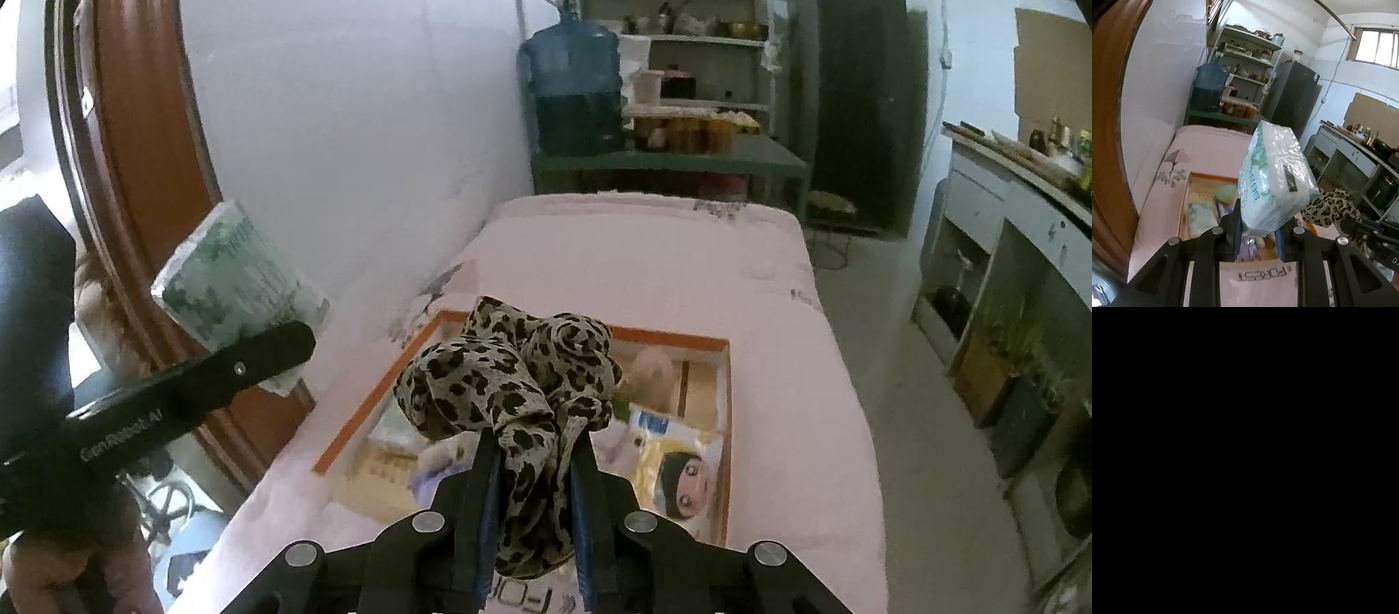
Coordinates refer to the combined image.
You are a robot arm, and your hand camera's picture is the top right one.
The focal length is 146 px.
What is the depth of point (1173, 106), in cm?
47.9
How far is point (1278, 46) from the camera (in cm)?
167.6
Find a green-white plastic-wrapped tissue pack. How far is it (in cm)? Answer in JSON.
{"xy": [1275, 179], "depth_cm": 6.0}
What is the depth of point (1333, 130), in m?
1.350
